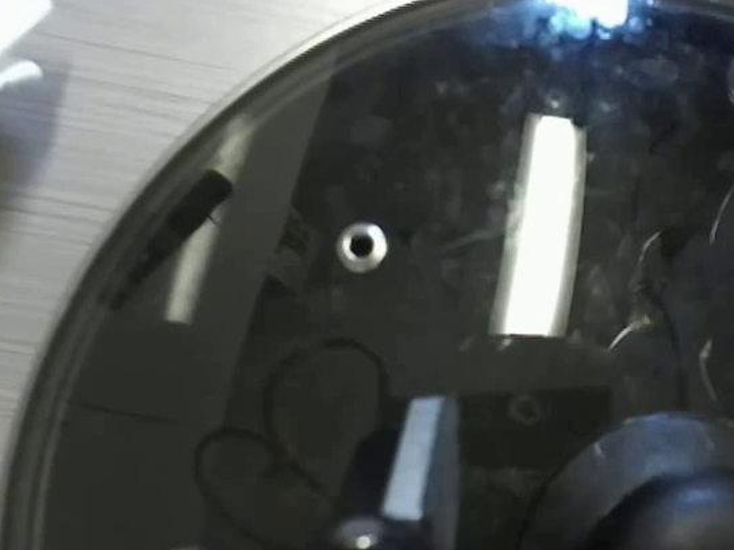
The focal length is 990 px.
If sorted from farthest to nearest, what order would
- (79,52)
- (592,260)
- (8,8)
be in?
1. (79,52)
2. (8,8)
3. (592,260)

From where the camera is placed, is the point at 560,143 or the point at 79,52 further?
the point at 79,52

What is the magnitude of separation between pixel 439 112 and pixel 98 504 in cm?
10.1

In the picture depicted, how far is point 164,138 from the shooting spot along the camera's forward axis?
1.037 feet

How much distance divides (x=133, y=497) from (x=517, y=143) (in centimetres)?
10.2

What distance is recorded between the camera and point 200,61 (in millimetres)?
318

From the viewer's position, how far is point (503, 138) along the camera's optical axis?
0.662 ft

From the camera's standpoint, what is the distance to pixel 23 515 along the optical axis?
0.648ft

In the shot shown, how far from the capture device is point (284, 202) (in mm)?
205

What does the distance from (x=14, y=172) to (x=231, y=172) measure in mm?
134

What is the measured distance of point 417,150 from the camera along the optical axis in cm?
20.4

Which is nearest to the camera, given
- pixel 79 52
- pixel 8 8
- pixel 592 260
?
pixel 592 260

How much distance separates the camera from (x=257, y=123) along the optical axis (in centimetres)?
20.7

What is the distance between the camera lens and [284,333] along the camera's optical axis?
201mm

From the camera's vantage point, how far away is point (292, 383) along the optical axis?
19.9 centimetres

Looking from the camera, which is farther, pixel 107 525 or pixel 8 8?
pixel 8 8

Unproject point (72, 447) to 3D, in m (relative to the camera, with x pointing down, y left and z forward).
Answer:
(0.033, 0.055, 0.199)

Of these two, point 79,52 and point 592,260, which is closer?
point 592,260

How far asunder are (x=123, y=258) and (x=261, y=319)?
0.029 meters

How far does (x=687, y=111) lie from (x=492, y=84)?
0.133 feet

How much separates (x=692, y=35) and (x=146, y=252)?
0.391 feet

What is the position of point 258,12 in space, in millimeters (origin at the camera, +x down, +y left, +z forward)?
(-80, 32, 320)

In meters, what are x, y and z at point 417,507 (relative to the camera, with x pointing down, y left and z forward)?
(0.029, -0.006, 0.122)
